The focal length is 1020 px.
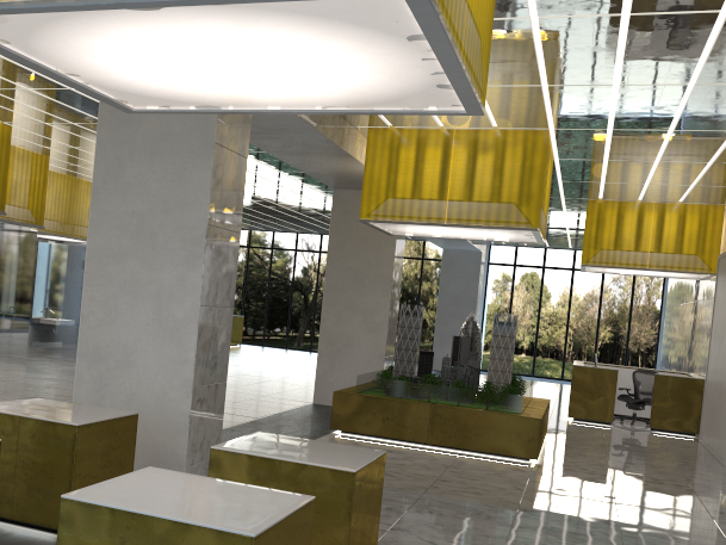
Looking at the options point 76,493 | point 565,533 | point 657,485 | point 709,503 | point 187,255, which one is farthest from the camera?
point 657,485

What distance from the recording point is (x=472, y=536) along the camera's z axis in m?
12.7

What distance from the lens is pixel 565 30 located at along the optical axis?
42.7 ft

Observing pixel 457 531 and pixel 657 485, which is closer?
pixel 457 531

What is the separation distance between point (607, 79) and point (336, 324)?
39.3ft

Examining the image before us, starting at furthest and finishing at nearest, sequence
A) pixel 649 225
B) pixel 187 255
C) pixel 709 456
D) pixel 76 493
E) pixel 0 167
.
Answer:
pixel 649 225, pixel 709 456, pixel 0 167, pixel 187 255, pixel 76 493

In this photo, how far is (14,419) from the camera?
956 centimetres

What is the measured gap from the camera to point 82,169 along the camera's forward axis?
30191mm

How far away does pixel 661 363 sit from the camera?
4737 centimetres

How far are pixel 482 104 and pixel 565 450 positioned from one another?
15410 mm

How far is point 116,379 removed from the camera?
12.6 m

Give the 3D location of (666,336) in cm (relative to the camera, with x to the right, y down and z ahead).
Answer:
(1134, 259, 4567)

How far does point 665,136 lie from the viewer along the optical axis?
66.3ft

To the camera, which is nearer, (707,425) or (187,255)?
(187,255)

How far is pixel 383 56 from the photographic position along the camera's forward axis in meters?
6.93

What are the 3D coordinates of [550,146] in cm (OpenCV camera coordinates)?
(327, -232, 2092)

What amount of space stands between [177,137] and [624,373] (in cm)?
2293

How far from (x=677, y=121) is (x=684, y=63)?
424 cm

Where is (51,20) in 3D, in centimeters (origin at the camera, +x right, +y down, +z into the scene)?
(-187, -159, 616)

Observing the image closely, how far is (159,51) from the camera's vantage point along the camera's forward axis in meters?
6.93

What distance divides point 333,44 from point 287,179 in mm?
23057

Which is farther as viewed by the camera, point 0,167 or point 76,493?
point 0,167

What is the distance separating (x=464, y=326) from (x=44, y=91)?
36.3ft
